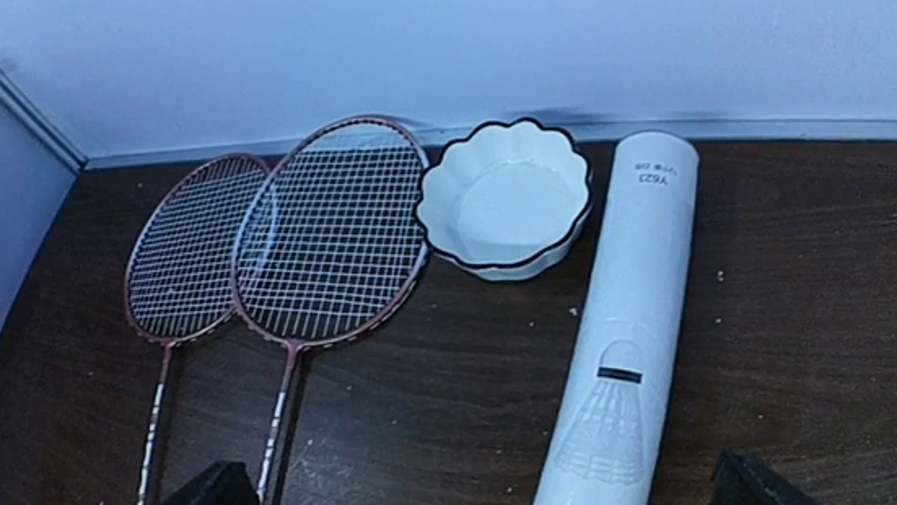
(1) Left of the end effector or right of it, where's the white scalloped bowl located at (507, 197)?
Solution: Right.
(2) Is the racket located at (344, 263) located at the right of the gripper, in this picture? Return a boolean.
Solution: False
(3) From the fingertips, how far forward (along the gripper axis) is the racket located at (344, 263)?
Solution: 34.8 centimeters.
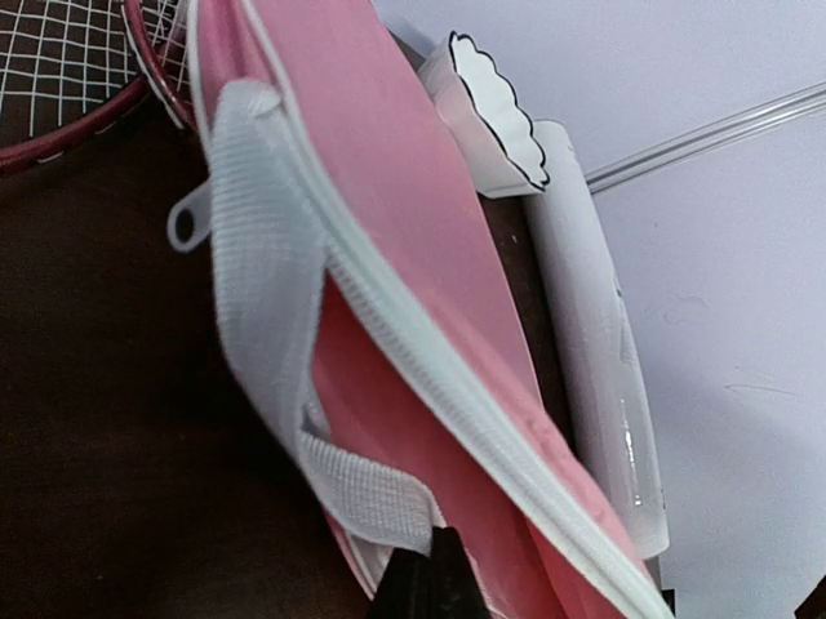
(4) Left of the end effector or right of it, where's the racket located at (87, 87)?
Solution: Left.
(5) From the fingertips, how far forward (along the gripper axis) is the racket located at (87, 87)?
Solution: 4.4 centimeters.
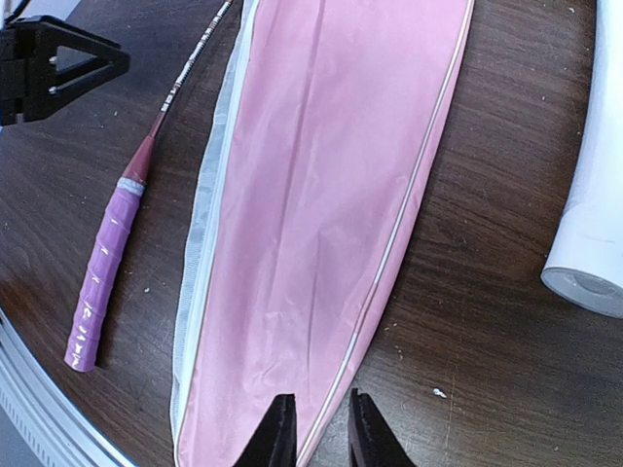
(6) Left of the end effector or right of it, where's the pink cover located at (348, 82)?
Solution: Right.
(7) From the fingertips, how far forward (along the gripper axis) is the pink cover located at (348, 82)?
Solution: 18.5 centimeters.
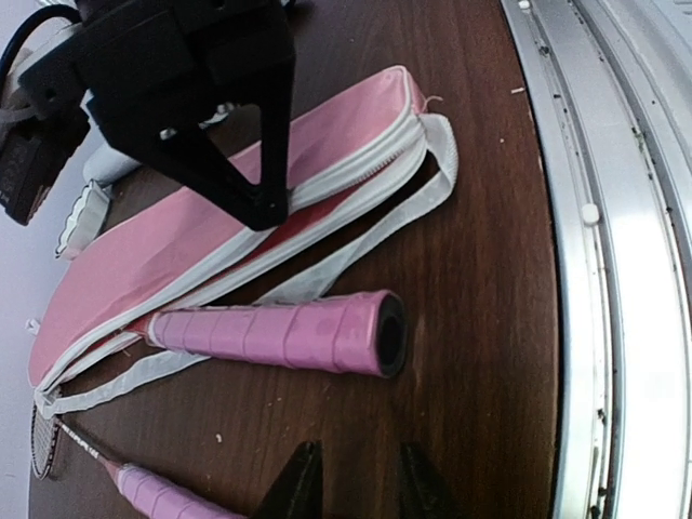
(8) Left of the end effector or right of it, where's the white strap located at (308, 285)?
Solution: Left.
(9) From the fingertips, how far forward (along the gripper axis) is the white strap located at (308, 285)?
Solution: 8.9 centimeters.
